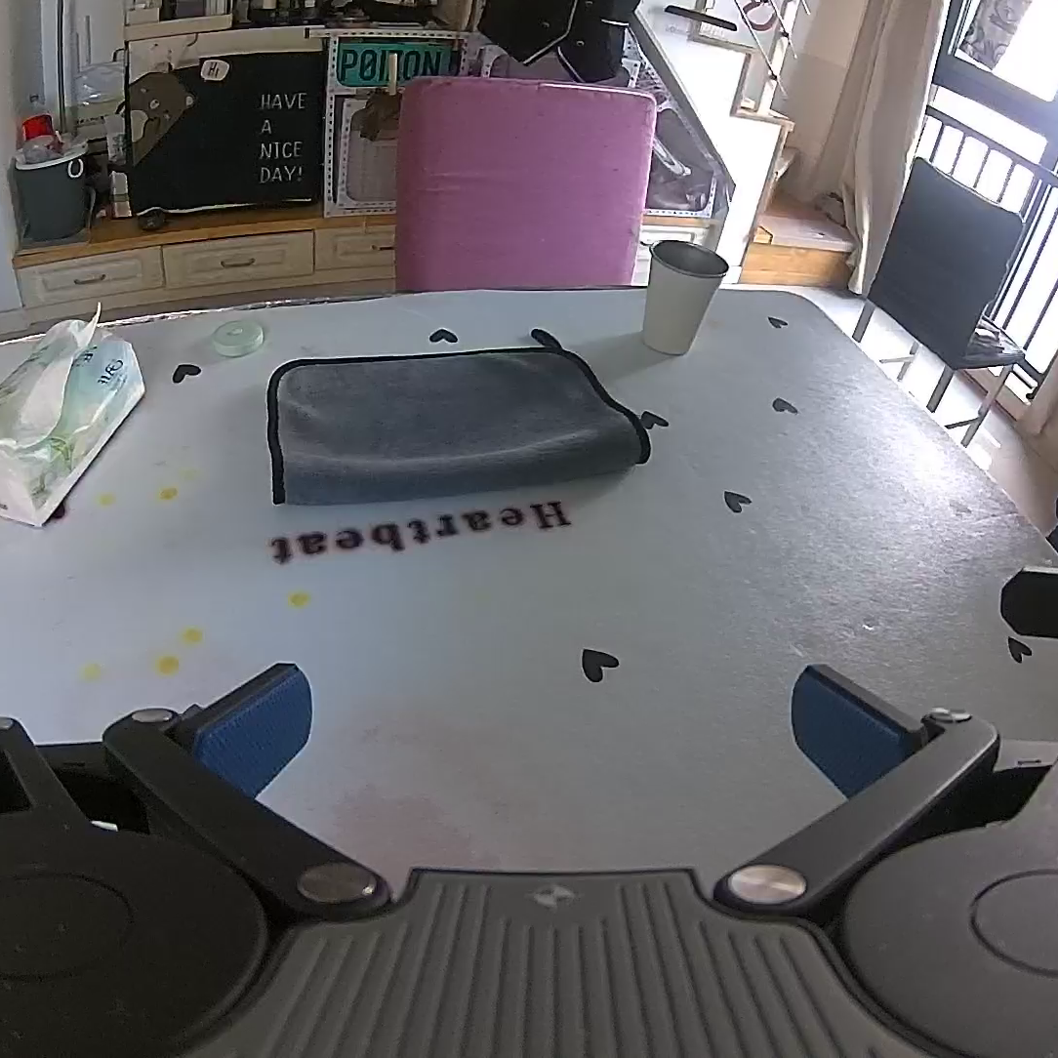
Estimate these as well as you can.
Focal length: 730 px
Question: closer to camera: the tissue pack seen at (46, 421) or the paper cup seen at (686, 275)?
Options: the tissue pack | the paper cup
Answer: the tissue pack

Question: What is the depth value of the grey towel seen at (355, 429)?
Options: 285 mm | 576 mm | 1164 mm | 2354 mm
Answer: 576 mm

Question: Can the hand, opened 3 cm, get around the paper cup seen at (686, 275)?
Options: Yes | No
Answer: No

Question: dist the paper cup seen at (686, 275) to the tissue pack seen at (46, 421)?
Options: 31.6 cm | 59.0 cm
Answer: 59.0 cm

